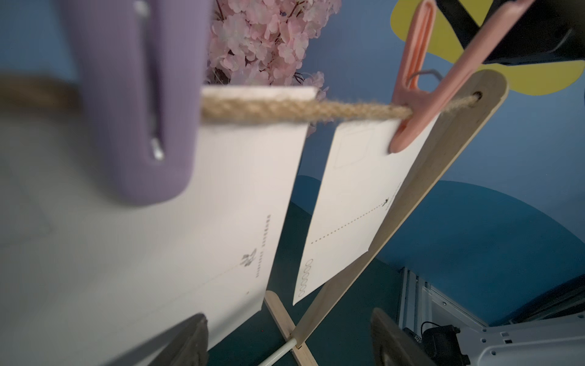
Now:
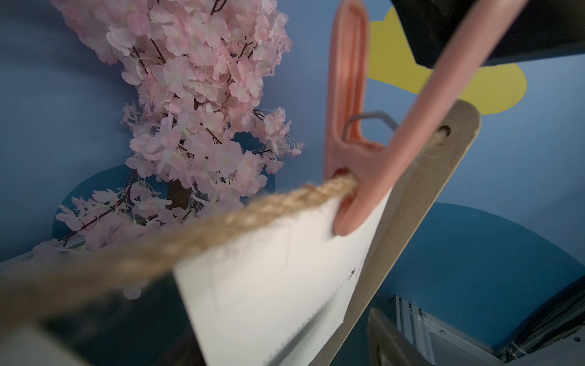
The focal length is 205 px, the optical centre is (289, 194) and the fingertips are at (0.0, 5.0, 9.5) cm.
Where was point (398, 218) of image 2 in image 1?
[427, 167]
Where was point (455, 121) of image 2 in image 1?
[487, 87]
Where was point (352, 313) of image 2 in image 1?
[375, 244]
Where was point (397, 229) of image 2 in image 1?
[424, 175]
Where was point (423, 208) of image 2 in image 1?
[448, 159]
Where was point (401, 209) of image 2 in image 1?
[430, 159]
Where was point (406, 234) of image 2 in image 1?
[430, 181]
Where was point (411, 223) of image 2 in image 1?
[436, 171]
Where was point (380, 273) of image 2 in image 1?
[402, 213]
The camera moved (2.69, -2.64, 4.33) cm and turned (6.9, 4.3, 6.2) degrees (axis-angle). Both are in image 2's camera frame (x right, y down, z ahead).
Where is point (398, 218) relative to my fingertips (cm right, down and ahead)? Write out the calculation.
Match in image 1: (427, 167)
Lens distortion: small, but non-square pixels can throw off triangulation
Depth ≈ 13.9 cm
Right of the camera = (x − centre x) × depth ÷ focal length = (398 − 289) × 13.9 ÷ 205 = 7.4 cm
Down from the camera = (y − centre y) × depth ÷ focal length = (218 − 194) × 13.9 ÷ 205 = 1.6 cm
Offset = (right, down, depth) − fingertips = (7.4, 1.6, 13.9) − (0.0, 5.0, 9.5) = (7.4, -3.4, 4.4) cm
Would closing now pinch that exact spot? no
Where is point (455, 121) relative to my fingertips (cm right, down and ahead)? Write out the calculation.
Match in image 1: (487, 87)
Lens distortion: small, but non-square pixels can throw off triangulation
Depth ≈ 10.5 cm
Right of the camera ≈ 8.5 cm
Down from the camera ≈ -3.5 cm
Offset = (right, down, depth) − fingertips = (8.5, -3.5, 10.5) − (0.0, 5.0, 9.5) = (8.5, -8.5, 1.0) cm
Would closing now pinch that exact spot? no
